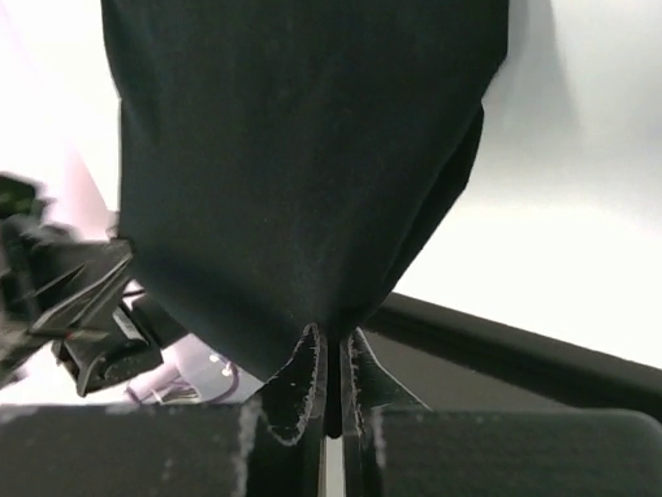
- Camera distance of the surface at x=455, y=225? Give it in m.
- 0.243 metres
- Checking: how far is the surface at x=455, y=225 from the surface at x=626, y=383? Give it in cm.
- 10.1 centimetres
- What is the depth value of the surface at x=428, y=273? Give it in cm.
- 27.3 centimetres
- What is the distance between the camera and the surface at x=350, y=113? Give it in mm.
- 217 millimetres
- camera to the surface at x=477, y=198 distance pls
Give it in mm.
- 226 millimetres
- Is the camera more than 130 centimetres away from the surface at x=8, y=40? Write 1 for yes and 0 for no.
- 0
